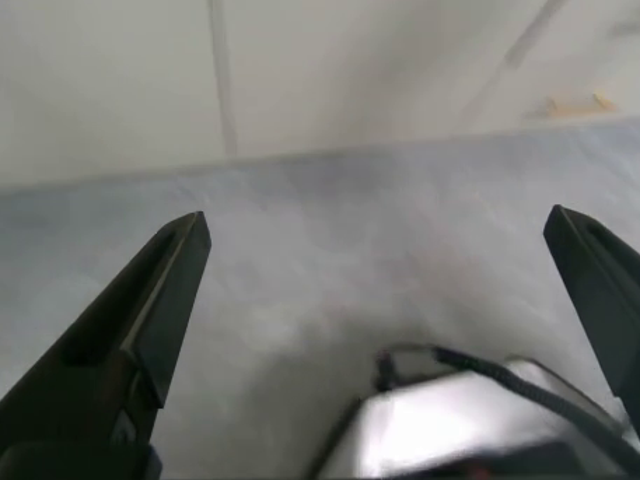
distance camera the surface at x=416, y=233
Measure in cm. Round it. Approximately 88 cm
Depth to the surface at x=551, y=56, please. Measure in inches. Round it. Approximately 25 in
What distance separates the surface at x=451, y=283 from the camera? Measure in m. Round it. Approximately 0.86 m
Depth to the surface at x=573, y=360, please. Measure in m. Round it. Approximately 0.82 m
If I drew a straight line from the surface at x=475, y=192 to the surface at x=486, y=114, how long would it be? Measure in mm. Approximately 204 mm
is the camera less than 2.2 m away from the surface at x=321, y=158 Yes
